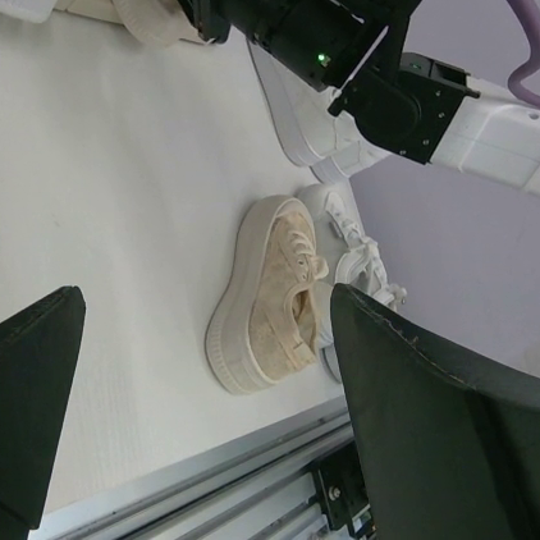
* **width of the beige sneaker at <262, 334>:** 3.4 inches
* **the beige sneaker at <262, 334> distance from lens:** 17.4 inches
